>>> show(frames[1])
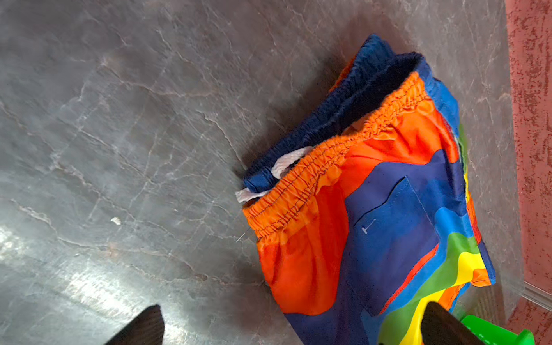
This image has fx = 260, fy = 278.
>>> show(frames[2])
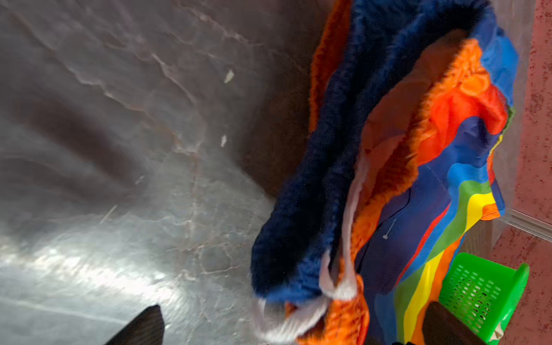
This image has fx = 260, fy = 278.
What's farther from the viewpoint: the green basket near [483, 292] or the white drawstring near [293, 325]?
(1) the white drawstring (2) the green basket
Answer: (2)
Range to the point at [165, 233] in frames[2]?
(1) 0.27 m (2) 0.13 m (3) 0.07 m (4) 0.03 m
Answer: (2)
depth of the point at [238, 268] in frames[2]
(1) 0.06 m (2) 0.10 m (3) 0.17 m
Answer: (3)
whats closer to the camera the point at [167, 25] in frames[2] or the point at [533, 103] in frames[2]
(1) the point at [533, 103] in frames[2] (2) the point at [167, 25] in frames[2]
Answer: (2)
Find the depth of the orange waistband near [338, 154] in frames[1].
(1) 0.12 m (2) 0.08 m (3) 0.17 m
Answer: (3)
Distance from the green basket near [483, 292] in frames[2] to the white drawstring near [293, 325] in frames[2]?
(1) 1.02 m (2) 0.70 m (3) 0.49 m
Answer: (3)
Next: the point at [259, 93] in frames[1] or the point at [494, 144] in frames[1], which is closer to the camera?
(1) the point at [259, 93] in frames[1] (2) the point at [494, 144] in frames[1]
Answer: (1)
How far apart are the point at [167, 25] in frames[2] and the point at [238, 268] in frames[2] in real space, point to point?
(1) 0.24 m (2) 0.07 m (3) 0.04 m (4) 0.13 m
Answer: (4)
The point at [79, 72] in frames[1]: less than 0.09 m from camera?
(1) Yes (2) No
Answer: (2)
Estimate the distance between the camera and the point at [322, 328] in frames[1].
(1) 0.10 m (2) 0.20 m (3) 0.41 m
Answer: (2)
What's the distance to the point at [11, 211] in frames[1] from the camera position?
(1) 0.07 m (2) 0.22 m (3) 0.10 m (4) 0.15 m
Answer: (4)
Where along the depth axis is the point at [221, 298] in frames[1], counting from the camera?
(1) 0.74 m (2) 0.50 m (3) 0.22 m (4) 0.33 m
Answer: (3)
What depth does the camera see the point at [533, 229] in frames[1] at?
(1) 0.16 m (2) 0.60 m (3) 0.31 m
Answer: (2)
